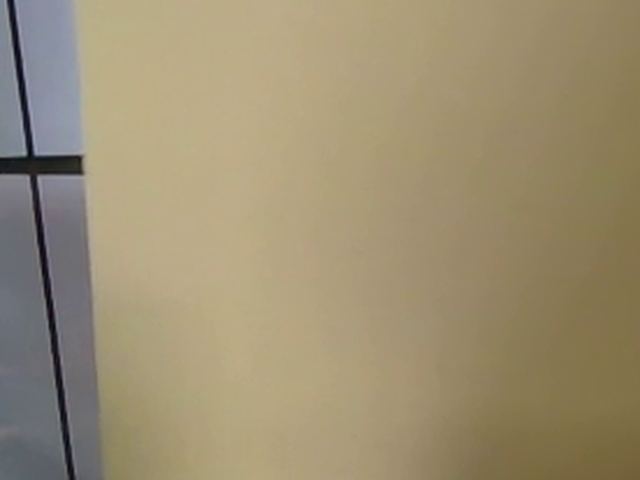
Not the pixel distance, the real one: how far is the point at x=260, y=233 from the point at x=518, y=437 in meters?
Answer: 0.043 m.
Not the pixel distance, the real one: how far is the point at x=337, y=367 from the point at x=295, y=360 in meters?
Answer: 0.007 m.
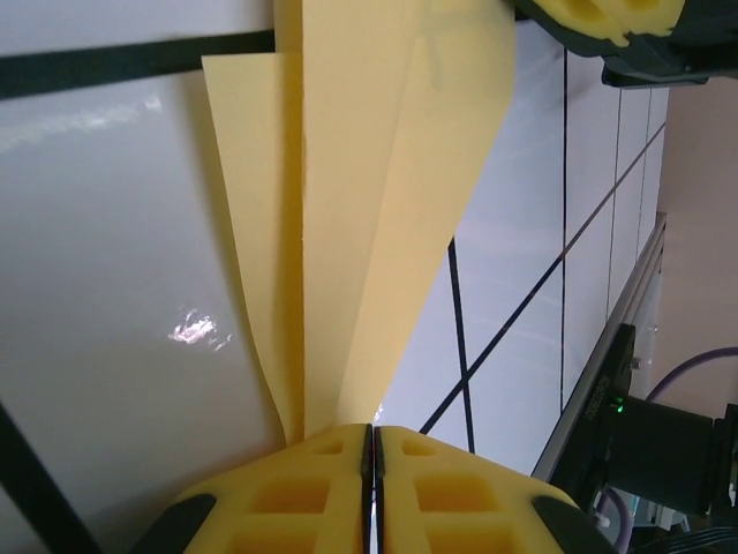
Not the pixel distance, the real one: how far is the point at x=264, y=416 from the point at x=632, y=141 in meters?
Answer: 0.316 m.
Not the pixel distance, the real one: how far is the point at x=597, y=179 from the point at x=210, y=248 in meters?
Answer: 0.232 m.
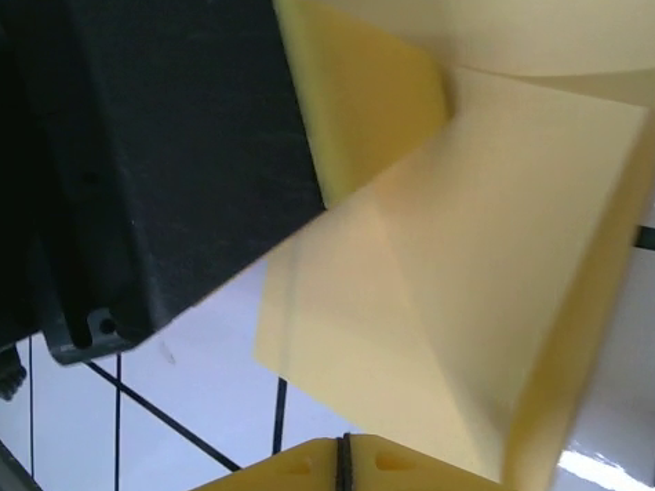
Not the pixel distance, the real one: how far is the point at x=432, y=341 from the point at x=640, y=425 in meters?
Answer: 0.046 m.
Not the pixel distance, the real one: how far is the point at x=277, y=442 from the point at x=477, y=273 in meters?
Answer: 0.088 m.
